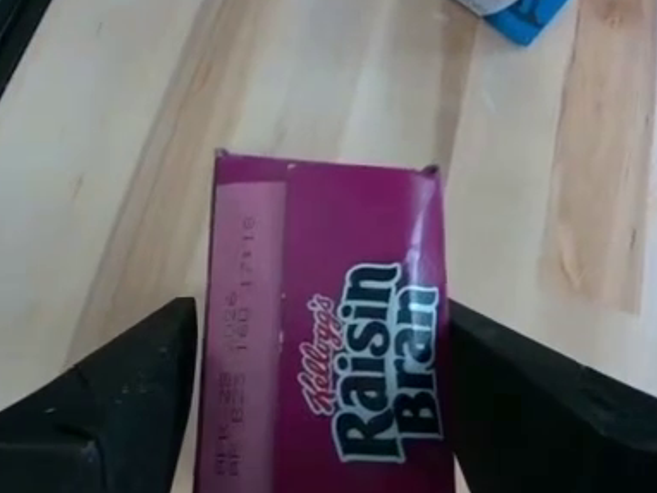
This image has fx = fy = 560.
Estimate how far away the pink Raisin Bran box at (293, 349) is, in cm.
8.8
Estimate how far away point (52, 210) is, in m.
0.22
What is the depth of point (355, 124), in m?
0.24
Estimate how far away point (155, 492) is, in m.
0.08
